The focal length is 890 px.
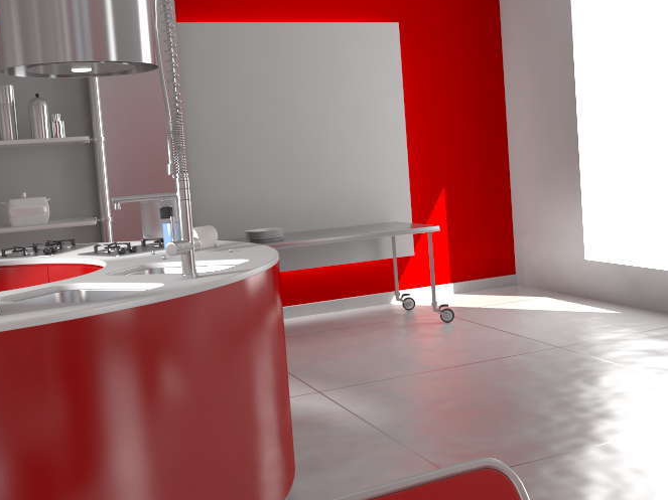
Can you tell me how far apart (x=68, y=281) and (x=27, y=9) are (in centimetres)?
129

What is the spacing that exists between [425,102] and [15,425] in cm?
549

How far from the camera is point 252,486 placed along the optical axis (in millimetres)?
2758

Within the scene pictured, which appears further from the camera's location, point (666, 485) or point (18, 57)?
point (18, 57)

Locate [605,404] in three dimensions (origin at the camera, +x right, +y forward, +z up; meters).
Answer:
(1.23, 4.02, -0.71)

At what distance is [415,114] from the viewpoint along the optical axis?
719 centimetres

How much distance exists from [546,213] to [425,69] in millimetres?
1528

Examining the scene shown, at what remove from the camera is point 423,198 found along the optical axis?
7.27 metres

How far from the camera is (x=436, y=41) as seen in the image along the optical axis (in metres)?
7.21

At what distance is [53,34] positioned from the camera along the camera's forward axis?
3.54 metres

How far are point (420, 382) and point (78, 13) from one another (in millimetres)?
2459

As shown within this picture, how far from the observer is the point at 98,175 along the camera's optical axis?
18.9 feet

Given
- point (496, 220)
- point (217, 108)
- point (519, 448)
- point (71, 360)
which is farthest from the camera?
point (496, 220)

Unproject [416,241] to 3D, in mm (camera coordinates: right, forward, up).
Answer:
(676, 7273, 66)

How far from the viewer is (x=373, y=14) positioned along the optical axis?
6.99 meters

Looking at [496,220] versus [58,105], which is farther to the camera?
[496,220]

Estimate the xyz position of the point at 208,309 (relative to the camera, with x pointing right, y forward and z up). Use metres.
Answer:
(-0.35, 2.57, -0.17)

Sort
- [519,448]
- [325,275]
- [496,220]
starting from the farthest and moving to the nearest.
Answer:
[496,220], [325,275], [519,448]

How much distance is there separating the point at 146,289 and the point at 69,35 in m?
1.38

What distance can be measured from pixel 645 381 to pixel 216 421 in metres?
2.55

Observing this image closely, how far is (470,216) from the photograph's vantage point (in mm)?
7431

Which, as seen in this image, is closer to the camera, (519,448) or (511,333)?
(519,448)

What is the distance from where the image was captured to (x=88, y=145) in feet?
19.8
